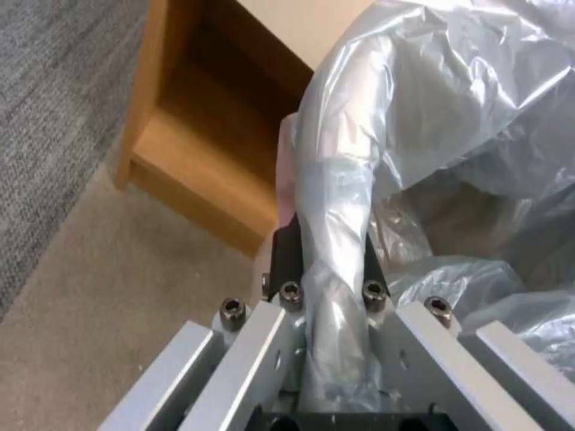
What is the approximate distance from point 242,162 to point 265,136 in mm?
75

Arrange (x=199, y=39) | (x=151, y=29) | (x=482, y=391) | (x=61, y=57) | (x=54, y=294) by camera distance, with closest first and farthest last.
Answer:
(x=482, y=391)
(x=151, y=29)
(x=54, y=294)
(x=61, y=57)
(x=199, y=39)

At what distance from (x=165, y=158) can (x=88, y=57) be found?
0.218 meters

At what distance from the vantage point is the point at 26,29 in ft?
1.397

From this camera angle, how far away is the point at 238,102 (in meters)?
0.517

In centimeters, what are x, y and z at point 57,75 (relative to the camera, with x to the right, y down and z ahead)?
(-33.7, -15.4, 42.5)

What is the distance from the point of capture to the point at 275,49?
1.889 feet

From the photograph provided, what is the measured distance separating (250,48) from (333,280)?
55.9cm

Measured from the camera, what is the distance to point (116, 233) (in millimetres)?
389

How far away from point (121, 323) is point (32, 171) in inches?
7.17

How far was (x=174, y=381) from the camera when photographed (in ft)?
0.230

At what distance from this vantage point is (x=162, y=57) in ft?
1.078

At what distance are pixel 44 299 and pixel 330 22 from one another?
0.367 meters

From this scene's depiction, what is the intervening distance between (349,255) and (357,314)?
1.5 centimetres

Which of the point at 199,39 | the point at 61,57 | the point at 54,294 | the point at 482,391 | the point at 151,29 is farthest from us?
the point at 199,39

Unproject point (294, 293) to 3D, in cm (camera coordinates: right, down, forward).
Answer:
(0.2, 1.9, 9.8)

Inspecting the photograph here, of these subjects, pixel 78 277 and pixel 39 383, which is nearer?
pixel 39 383

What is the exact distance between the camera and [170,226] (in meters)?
0.433

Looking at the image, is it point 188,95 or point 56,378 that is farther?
point 188,95

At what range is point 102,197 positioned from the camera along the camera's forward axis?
396 mm

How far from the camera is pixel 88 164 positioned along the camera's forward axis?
0.403 metres

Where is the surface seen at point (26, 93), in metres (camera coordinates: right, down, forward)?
(-0.353, -0.124, 0.391)

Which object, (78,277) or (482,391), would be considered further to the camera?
(78,277)
